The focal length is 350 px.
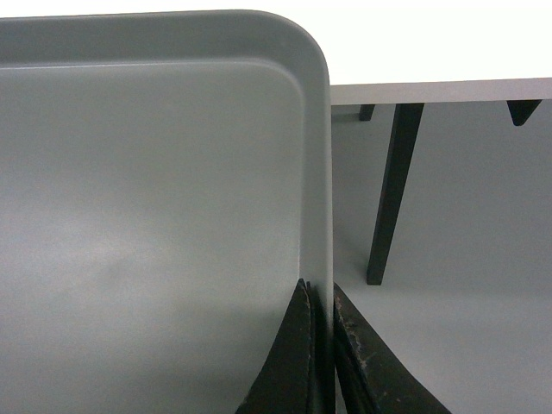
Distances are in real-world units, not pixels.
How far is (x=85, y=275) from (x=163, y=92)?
0.254 ft

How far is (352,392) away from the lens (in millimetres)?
69

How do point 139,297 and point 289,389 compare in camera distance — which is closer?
point 289,389

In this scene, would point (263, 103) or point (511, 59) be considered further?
point (511, 59)

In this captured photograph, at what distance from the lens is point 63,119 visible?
0.140m

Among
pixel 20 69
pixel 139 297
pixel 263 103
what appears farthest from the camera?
pixel 20 69

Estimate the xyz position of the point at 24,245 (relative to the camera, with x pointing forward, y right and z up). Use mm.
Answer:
(117, -88, -11)

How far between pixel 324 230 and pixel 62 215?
0.299 ft

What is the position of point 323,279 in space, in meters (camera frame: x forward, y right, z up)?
(0.089, 0.011, -0.017)

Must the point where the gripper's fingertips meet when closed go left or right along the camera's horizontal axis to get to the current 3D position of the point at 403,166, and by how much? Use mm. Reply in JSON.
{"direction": "right", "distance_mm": 208}

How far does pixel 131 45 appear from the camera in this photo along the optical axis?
15.2 centimetres

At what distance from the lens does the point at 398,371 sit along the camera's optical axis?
6.6 centimetres

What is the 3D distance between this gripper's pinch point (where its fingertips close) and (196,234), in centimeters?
4.3

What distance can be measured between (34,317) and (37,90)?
10.2 cm

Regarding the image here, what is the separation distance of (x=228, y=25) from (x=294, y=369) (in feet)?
0.433

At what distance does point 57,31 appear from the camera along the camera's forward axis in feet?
0.491

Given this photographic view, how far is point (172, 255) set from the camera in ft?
0.366

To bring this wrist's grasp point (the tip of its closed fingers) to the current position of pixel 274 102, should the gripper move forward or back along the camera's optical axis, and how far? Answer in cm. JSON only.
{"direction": "forward", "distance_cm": 3.6}

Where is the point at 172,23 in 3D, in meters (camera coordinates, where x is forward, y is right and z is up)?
(0.144, -0.045, 0.079)

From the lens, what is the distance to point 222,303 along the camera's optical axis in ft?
0.345

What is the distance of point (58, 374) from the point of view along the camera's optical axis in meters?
0.101

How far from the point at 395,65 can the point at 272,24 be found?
0.531 ft

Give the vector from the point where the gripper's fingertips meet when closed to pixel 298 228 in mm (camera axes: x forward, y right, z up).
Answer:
(15, -3, 18)

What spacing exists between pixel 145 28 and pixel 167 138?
55 mm

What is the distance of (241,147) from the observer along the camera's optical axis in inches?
4.98

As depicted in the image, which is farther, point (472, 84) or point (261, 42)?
point (472, 84)

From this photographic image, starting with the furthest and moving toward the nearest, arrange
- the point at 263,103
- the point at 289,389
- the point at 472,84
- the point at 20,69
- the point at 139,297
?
1. the point at 472,84
2. the point at 20,69
3. the point at 263,103
4. the point at 139,297
5. the point at 289,389
